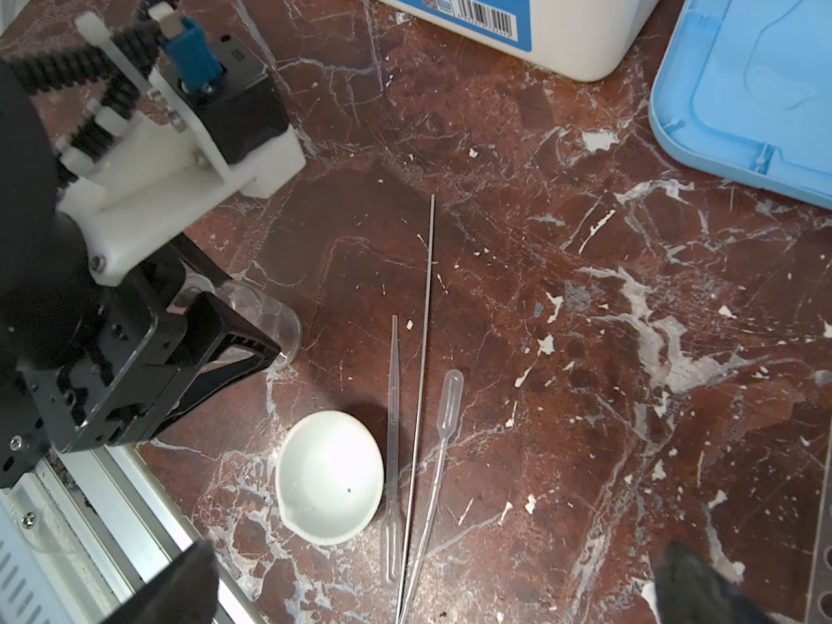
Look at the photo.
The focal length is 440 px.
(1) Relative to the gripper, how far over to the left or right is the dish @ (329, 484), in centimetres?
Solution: left 5.7 centimetres
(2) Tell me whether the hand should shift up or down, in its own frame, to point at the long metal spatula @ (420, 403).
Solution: down
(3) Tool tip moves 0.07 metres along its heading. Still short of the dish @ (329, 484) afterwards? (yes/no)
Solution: yes
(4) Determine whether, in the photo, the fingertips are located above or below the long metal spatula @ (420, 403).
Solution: below
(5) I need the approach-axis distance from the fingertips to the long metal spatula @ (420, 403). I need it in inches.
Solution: 5.7 inches
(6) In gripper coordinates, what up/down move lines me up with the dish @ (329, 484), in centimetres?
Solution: down 11.3 centimetres
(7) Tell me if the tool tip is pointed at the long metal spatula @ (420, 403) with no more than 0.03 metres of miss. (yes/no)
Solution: no
